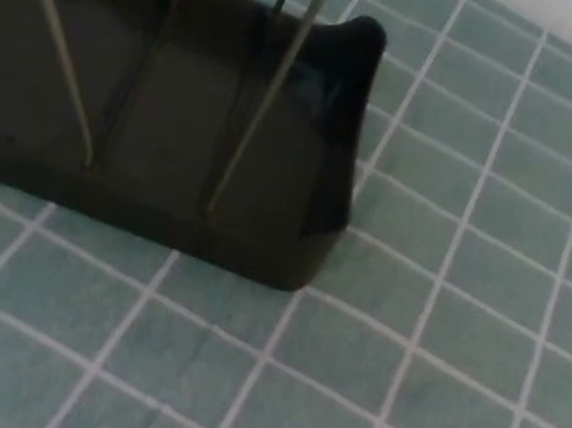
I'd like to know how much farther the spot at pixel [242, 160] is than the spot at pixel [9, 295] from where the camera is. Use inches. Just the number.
3
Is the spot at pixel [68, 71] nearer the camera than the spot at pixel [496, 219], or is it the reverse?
spot at pixel [68, 71]
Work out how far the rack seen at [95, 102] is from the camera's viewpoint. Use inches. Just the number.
17
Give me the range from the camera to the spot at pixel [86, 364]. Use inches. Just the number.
14
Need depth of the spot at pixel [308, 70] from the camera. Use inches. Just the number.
19
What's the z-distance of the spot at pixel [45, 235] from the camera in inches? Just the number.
15
